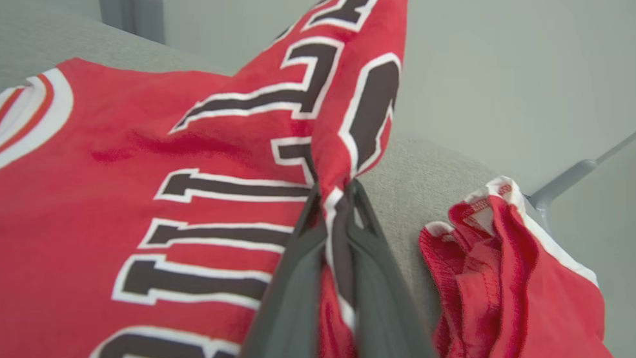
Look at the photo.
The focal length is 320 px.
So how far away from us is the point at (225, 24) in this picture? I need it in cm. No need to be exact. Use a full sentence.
The range from the camera to the point at (225, 24) is 55 centimetres.

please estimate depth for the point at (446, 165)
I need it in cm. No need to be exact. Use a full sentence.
The point at (446, 165) is at a depth of 31 centimetres.

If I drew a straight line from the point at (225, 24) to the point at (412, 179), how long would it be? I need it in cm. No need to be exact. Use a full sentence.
A string stretched from the point at (225, 24) to the point at (412, 179) would measure 46 centimetres.

